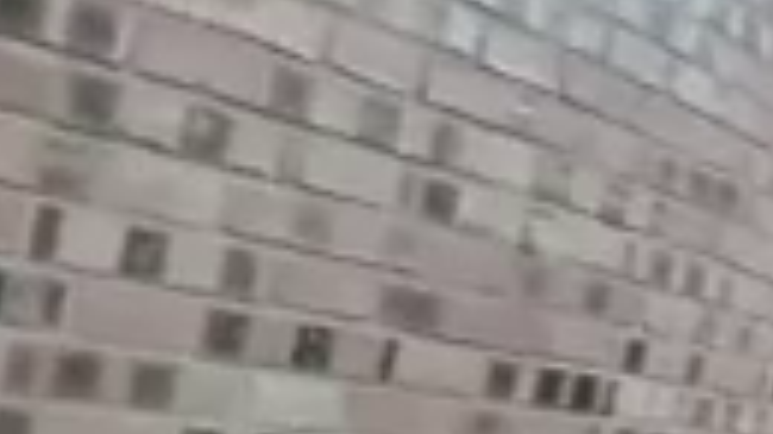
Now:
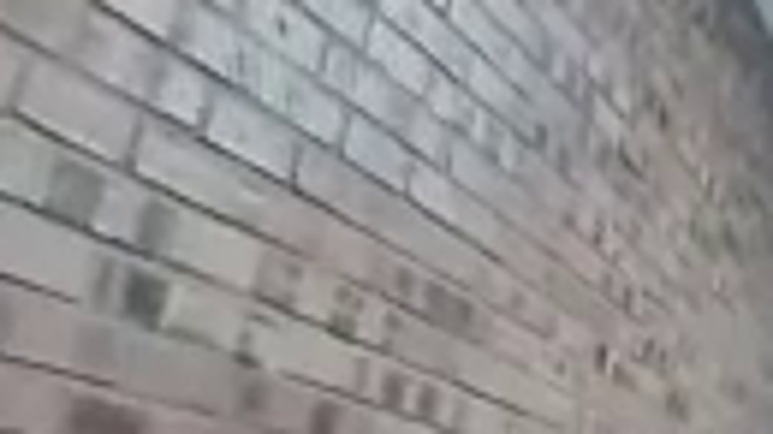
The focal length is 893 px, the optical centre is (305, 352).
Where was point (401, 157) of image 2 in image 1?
[662, 59]
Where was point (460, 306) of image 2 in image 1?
[725, 189]
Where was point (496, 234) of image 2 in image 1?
[758, 121]
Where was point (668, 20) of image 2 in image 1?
out of view
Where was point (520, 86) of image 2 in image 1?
out of view
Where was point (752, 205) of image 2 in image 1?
out of view
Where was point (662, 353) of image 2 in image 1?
out of view
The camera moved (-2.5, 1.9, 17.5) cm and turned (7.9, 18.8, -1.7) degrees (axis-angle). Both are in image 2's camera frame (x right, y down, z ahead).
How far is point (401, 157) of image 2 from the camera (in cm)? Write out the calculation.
Same point in image 1: (662, 59)
Lens distortion: too large to triangulate
Depth ≈ 101.7 cm
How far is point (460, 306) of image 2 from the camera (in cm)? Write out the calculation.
Same point in image 1: (725, 189)
Lens distortion: too large to triangulate
Depth ≈ 113.9 cm
